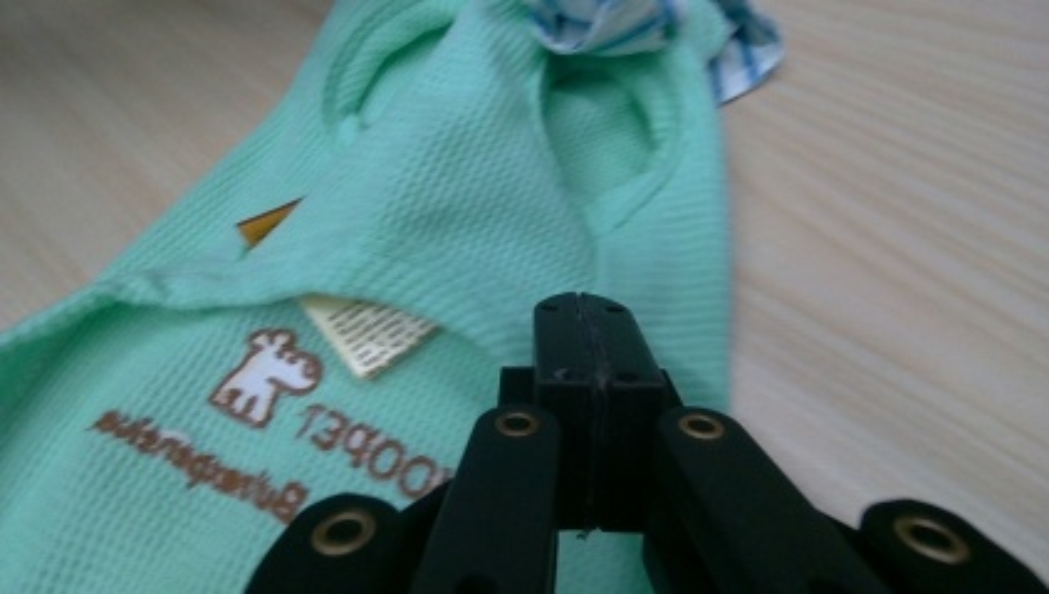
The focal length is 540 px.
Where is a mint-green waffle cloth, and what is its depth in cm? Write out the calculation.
Location: (503, 169)
Edge pixels: (70, 297), (728, 297)
Apparent size = 728 − 70 = 658 px
True size ≈ 14.0 cm
Depth = focal length × true size ÷ apparent size = 540 × 14.0 ÷ 658 = 11.5 cm
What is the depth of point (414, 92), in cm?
13.2
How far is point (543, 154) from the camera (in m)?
0.131
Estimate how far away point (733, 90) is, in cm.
17.4
